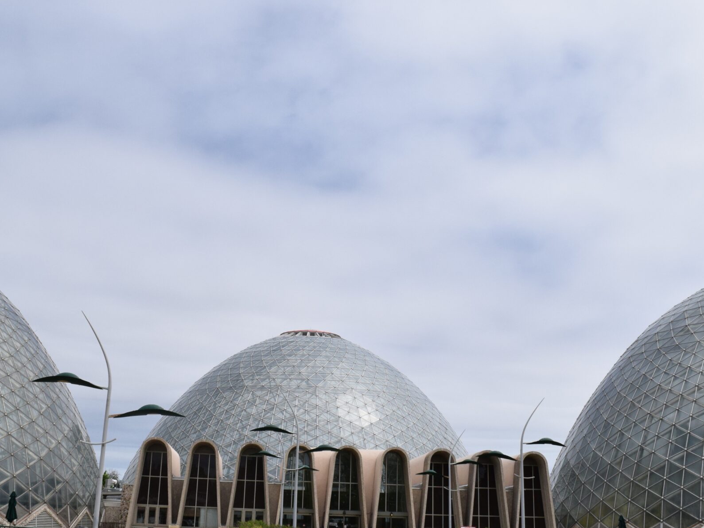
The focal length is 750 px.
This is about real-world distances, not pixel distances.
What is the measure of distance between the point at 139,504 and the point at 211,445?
275 inches

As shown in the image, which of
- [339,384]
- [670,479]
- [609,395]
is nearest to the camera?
[670,479]

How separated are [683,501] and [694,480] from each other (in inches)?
60.0

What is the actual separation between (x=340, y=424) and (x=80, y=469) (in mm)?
24764

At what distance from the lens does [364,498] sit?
203ft

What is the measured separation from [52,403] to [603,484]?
40.7 meters

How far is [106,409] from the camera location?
24.8 meters

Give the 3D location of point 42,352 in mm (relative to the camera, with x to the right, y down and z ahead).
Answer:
(-24433, 7009, 58876)

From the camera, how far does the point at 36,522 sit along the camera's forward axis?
48160mm

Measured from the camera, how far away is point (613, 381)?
62297 mm

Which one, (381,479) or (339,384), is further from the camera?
(339,384)

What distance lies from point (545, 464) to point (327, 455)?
59.4 ft

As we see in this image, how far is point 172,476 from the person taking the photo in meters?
58.8

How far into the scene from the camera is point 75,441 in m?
56.6

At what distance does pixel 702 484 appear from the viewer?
163 ft

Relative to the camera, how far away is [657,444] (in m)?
53.2

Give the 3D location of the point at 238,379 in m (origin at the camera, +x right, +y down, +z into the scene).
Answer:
(-11.61, 11.70, 76.51)

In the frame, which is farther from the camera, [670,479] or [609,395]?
[609,395]

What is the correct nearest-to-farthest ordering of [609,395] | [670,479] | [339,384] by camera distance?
[670,479] → [609,395] → [339,384]

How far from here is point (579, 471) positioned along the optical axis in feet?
195

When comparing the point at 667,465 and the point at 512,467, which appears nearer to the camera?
the point at 667,465

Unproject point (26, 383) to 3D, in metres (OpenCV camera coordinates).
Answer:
(-23.05, 8.47, 52.77)

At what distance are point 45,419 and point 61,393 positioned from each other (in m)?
5.52
